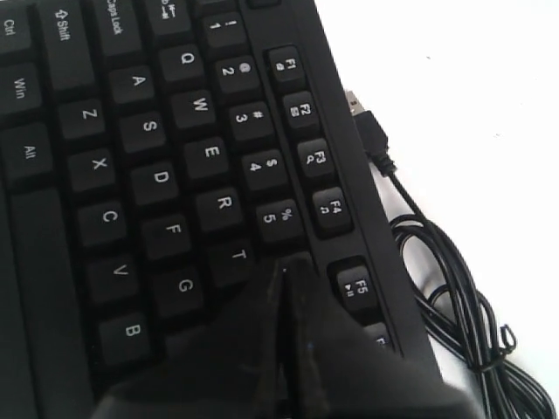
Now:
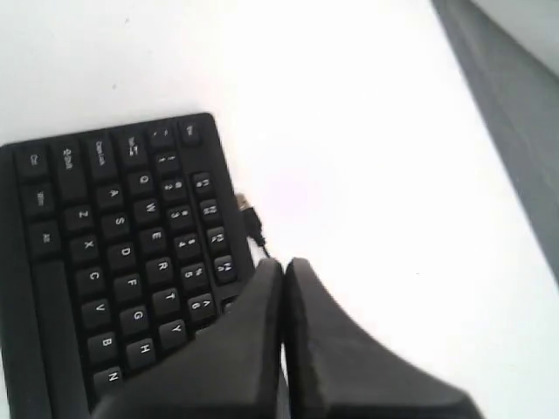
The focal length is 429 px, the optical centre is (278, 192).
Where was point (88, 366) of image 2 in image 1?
[101, 370]
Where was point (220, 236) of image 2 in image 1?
[321, 155]
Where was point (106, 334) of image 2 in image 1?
[130, 317]
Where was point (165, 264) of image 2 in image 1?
[229, 200]
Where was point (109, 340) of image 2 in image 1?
[137, 326]
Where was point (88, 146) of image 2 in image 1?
[95, 4]
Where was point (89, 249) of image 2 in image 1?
[100, 171]
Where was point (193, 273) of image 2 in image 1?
[277, 217]
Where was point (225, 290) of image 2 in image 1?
[334, 246]
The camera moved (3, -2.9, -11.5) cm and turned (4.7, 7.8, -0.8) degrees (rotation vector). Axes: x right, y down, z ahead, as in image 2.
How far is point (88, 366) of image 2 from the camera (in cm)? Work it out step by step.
In image 1: (101, 370)
Lens distortion: small
Corrected for the turn = (101, 370) rotated by (-4.7, -7.8, 0.8) degrees = (16, 424)
Parallax in x = 16 - 88 = -72 px
Pixels from centre = 16 - 278 = -262 px
Depth = (focal length * move right - pixels from centre * move ahead) / parallax = (429 * 3 - (-262) * (-11.5)) / (-72) = (1287 - 3013) / (-72) = -1726 / (-72) = 24.0 cm
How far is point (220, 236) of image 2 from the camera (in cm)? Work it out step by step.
In image 1: (321, 155)
Lens distortion: small
Corrected for the turn = (321, 155) rotated by (-4.7, -7.8, 0.8) degrees = (263, 191)
Parallax in y = 191 - 236 = -45 px
Pixels from centre = 191 - 192 = -1 px
Depth = (focal length * move down - pixels from centre * move ahead) / parallax = (429 * (-2.9) - (-1) * (-11.5)) / (-45) = (-1244.1 - 11.5) / (-45) = -1255.6 / (-45) = 27.9 cm
